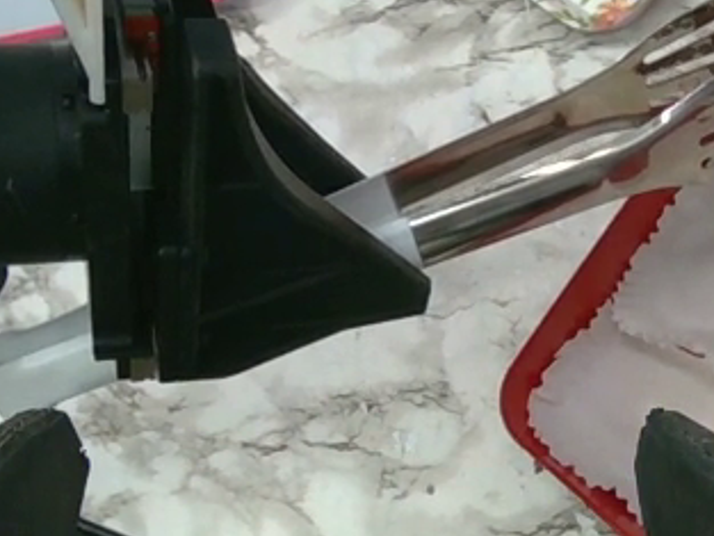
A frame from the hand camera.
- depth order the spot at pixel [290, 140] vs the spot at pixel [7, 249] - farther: The spot at pixel [290, 140].
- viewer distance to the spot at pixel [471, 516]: 42 centimeters.
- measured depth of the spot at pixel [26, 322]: 64 centimeters.
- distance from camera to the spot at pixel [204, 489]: 52 centimeters.
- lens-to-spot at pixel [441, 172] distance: 31 centimeters.
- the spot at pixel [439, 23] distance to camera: 49 centimeters.
